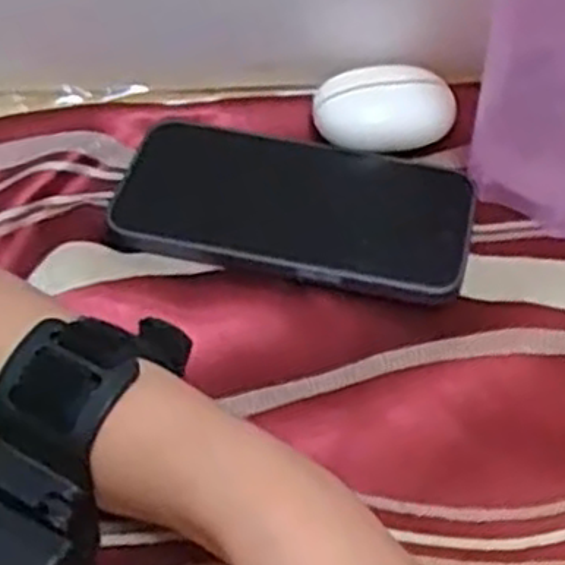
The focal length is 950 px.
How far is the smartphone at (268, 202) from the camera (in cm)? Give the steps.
Opposite edges: (121, 181), (470, 242)
Actual size parallel to the image plane ≈ 15.0 cm
Size in the image = √((470 - 121)² + (242 - 181)²) = 354 px
Depth = focal length × actual size / size in the image = 950 × 15.0 / 354 = 40.3 cm
